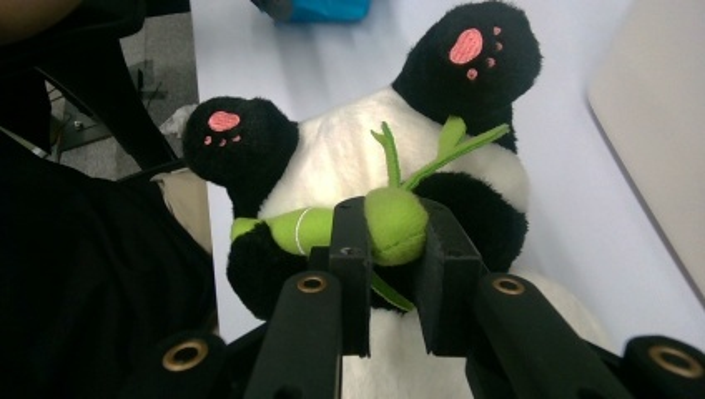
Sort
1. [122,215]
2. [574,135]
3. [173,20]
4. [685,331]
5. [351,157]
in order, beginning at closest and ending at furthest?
[351,157], [685,331], [574,135], [122,215], [173,20]

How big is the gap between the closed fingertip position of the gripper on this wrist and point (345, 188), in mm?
49

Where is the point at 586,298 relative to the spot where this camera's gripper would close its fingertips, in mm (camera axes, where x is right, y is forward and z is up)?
(147, 127, -60)

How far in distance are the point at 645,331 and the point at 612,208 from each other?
8.5cm

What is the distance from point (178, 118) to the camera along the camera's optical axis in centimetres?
121.7

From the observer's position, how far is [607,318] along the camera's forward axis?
0.762 ft

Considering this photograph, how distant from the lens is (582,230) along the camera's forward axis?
0.852 feet

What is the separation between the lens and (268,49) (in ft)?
1.274

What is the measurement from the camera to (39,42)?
39.0 centimetres

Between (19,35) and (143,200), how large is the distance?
20.9 cm

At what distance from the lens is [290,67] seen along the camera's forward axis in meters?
0.372

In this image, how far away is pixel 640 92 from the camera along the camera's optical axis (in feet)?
0.778

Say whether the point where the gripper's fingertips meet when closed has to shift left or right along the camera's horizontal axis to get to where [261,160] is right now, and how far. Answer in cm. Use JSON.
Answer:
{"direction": "left", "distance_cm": 5.1}

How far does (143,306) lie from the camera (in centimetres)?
35.5

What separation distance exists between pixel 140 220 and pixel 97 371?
155mm

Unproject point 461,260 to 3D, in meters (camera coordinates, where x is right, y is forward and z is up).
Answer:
(0.022, 0.074, -0.013)

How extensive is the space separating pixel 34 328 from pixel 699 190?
19.47 inches

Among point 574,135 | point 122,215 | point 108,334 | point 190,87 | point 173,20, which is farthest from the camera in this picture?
point 173,20

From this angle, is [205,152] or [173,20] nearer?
[205,152]

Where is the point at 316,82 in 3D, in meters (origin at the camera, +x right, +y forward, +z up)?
(-0.035, 0.358, 0.116)

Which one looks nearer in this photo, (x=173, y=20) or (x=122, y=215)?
(x=122, y=215)

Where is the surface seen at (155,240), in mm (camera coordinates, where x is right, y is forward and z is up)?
(-217, 396, -45)

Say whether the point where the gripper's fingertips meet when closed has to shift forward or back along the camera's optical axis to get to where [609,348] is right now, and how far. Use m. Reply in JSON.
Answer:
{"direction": "forward", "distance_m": 0.111}

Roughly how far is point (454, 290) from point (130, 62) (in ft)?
5.759

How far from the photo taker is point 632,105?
248mm

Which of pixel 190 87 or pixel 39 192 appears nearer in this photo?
pixel 39 192

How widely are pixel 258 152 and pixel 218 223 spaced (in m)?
0.159
